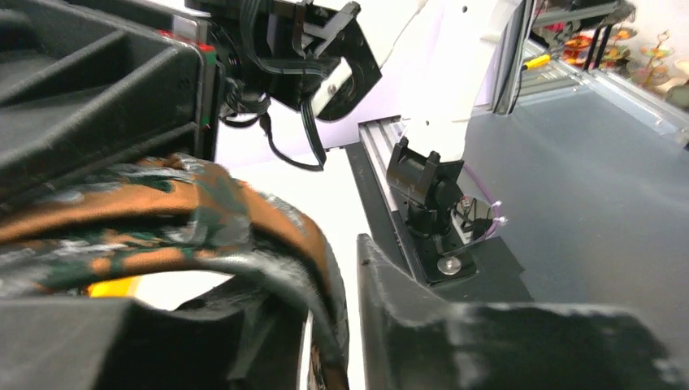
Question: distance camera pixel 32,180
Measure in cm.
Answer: 7.1 centimetres.

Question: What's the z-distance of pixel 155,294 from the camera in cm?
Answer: 51.2 centimetres.

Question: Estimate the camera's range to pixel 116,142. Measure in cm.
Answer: 8.9 centimetres.

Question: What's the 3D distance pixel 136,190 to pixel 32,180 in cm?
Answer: 1.9 centimetres.

